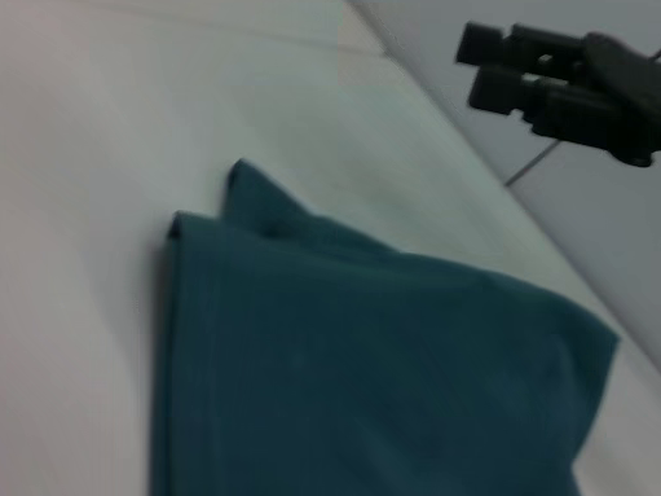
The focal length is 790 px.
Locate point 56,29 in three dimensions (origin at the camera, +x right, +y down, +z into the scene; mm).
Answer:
(-144, -115, 415)

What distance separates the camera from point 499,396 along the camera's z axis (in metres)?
0.36

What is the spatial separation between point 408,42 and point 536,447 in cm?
56.4

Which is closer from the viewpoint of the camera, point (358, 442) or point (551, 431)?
point (358, 442)

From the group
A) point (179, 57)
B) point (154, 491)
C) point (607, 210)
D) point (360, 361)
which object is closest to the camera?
point (154, 491)

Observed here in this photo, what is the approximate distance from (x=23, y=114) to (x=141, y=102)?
82mm

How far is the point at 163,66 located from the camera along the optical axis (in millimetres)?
468

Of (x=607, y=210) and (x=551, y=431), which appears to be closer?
(x=551, y=431)

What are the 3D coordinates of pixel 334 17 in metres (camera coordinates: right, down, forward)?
(0.004, -0.225, 0.767)

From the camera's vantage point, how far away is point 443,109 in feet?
2.68

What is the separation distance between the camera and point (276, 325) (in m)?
0.32

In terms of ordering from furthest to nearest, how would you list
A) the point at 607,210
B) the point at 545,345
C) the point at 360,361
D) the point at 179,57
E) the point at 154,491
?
the point at 607,210
the point at 179,57
the point at 545,345
the point at 360,361
the point at 154,491

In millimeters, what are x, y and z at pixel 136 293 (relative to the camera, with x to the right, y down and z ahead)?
(-80, 19, 325)

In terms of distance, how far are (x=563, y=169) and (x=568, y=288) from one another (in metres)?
0.13

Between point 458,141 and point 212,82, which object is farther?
point 458,141

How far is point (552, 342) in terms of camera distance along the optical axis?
15.99 inches

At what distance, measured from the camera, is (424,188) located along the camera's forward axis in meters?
0.63

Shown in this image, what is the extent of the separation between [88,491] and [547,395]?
0.731 feet

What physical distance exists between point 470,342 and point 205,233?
0.13m

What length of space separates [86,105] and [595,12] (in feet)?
1.74

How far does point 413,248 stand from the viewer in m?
0.54

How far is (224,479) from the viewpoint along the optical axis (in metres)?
0.27

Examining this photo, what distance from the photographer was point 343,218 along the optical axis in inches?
19.61
